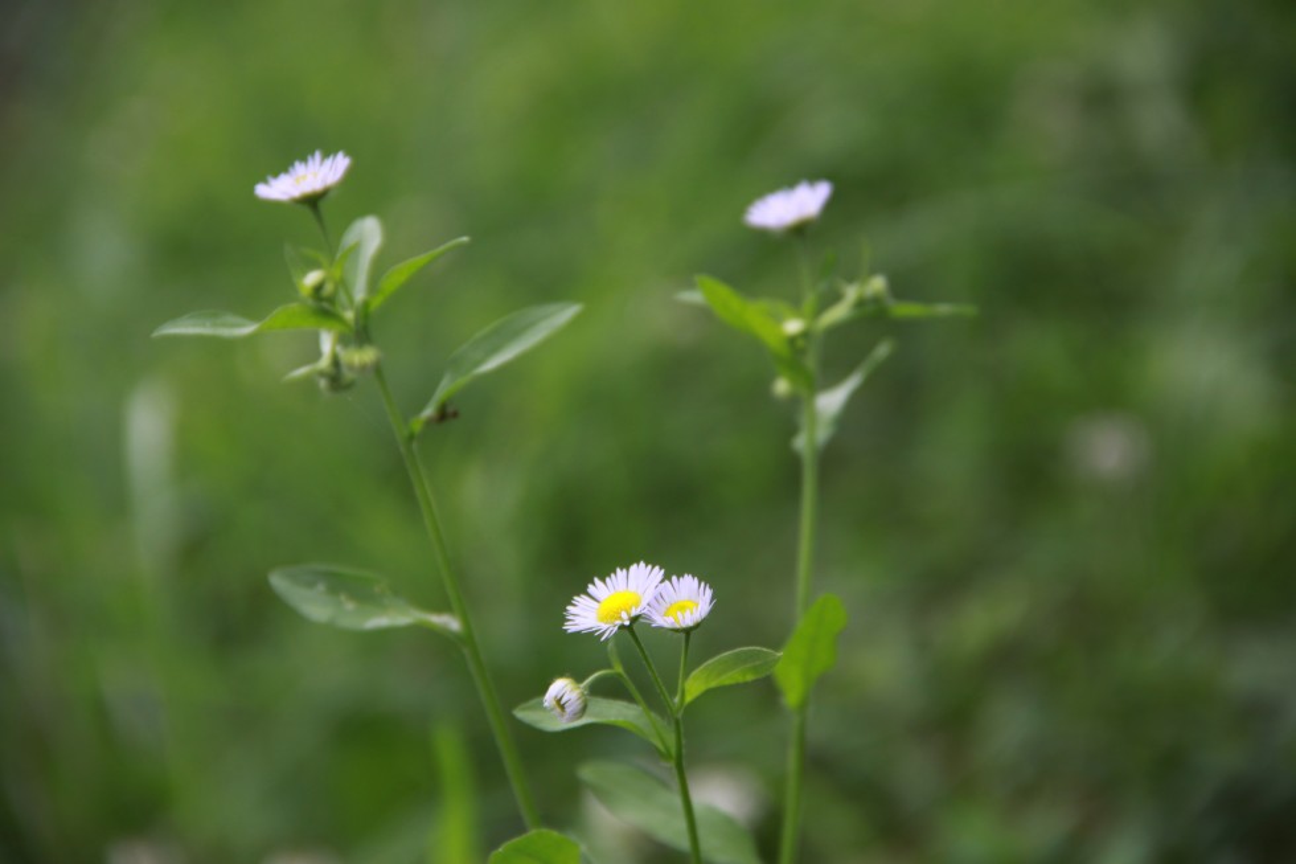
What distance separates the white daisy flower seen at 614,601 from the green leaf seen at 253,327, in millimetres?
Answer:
Approximately 77 millimetres.
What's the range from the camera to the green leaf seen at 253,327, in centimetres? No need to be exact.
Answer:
Approximately 32 centimetres.
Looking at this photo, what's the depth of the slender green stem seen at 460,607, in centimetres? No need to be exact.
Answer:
Approximately 33 centimetres.
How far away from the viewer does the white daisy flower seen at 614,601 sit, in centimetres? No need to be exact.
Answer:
Approximately 30 centimetres.
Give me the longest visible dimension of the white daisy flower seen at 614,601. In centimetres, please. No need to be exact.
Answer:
Approximately 2 centimetres.
